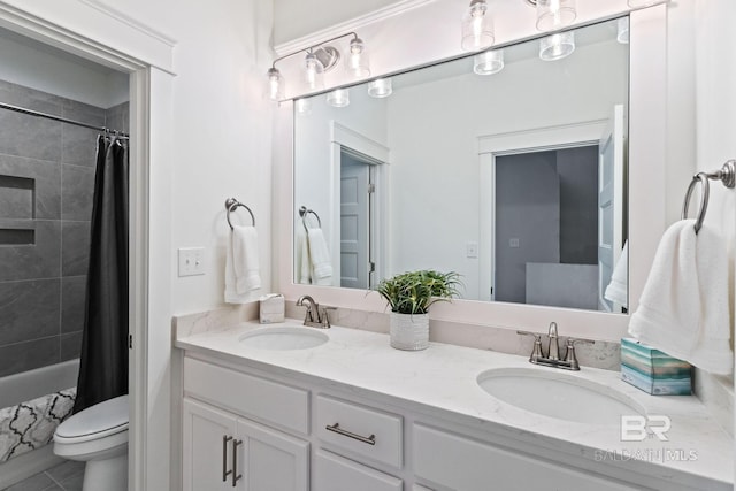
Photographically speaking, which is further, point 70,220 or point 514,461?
point 70,220

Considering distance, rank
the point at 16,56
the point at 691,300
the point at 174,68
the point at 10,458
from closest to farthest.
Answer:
the point at 691,300 → the point at 174,68 → the point at 10,458 → the point at 16,56

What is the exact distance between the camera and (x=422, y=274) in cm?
145

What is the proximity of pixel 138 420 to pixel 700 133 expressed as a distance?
2.10 meters

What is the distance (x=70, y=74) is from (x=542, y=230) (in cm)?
309

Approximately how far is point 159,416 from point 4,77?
2.32m

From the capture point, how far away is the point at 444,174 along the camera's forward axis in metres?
1.54

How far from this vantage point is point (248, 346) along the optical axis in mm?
1429

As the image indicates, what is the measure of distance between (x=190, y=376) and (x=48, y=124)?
7.06 ft

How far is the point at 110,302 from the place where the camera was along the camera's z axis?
1847 mm

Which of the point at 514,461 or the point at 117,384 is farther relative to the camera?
the point at 117,384

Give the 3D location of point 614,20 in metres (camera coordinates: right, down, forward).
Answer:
(0.81, -0.74, 1.18)

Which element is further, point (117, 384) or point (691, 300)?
point (117, 384)

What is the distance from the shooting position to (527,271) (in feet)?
4.40

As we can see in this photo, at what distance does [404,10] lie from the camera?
152 centimetres

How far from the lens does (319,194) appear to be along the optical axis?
1860mm

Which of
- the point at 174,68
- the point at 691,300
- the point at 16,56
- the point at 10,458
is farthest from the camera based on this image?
the point at 16,56

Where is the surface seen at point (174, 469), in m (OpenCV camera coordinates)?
(-0.79, 0.91, 1.46)

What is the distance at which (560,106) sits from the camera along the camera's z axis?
1292 mm

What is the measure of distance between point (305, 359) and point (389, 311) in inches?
18.9

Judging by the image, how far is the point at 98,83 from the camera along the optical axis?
2574 millimetres

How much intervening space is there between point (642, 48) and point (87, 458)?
248cm

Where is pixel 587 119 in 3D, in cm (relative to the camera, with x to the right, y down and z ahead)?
(76, -44, 124)
